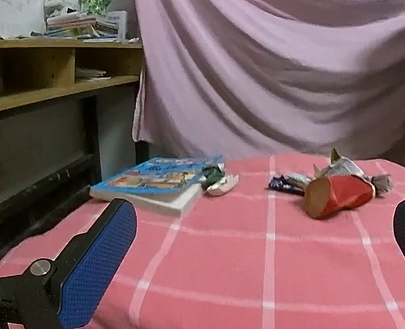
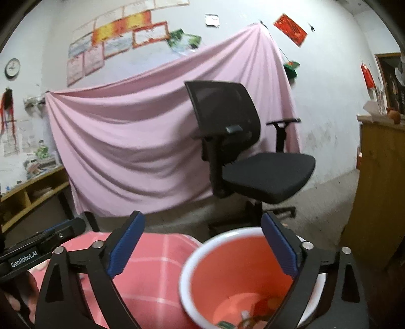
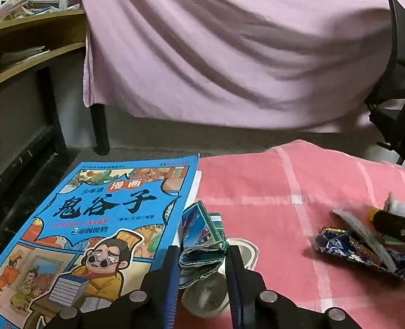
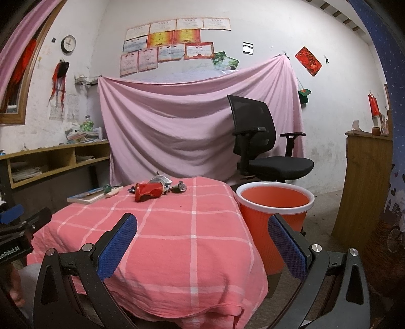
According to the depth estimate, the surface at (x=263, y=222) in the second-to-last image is 16.8 centimetres from the camera.
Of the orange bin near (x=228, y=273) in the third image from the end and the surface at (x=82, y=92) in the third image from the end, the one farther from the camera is the surface at (x=82, y=92) in the third image from the end.
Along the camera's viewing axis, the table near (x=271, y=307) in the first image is 22.9 centimetres out.
